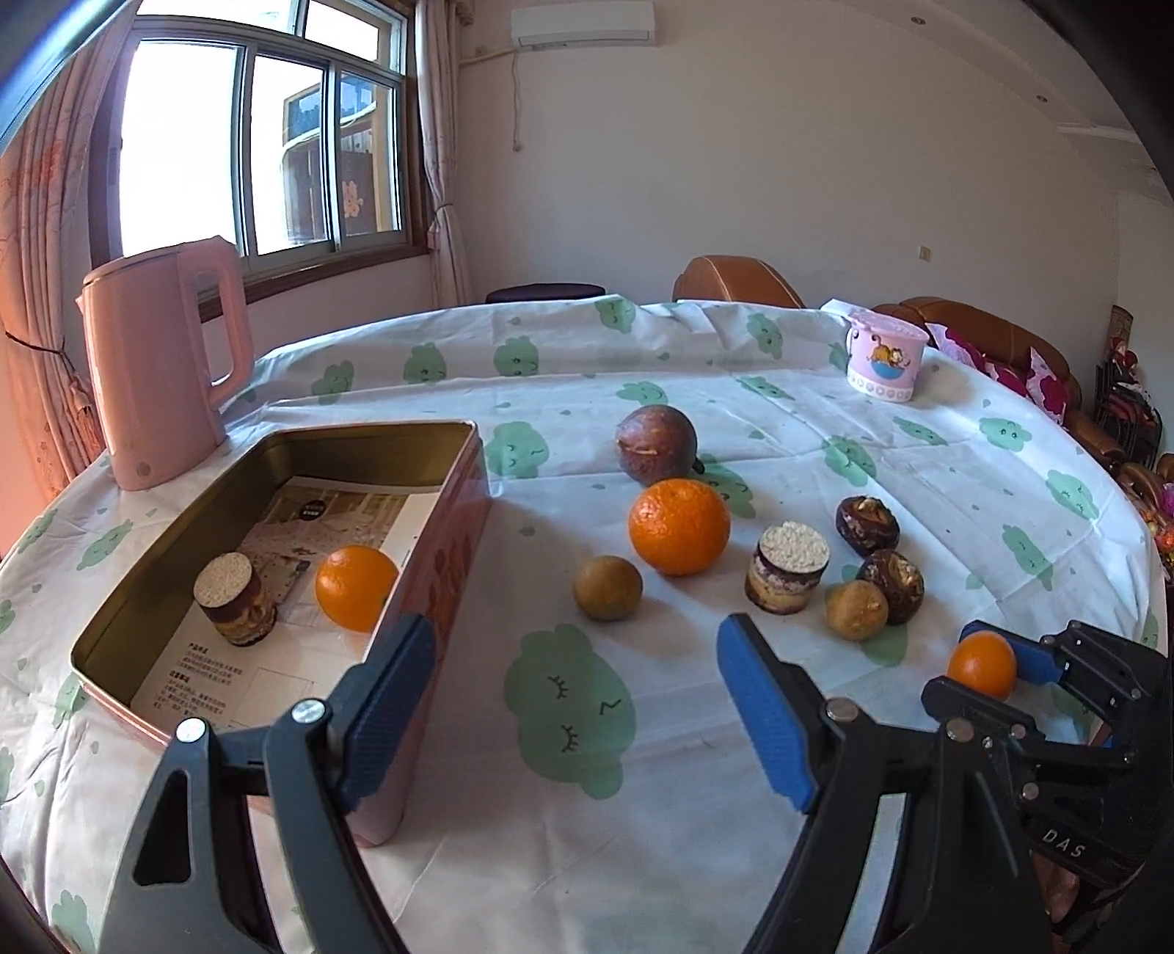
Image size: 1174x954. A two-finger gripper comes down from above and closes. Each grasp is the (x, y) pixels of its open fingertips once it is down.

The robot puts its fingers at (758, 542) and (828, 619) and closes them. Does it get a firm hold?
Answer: Yes

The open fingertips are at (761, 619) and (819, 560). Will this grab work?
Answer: Yes

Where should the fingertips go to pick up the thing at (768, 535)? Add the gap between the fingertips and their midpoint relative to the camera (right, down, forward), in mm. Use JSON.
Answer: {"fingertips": [[732, 594], [829, 574]], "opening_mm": 53, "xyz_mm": [92, 36, 180]}

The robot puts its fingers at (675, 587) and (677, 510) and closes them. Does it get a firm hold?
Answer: Yes

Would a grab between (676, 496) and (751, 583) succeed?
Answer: No

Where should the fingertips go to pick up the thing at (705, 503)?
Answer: [[620, 519], [729, 575]]

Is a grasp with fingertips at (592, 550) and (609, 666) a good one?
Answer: Yes

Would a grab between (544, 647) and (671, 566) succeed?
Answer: No

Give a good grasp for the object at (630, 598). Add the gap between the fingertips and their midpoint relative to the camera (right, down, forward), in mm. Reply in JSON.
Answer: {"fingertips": [[518, 592], [698, 602]], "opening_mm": 74, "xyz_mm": [14, 40, 180]}

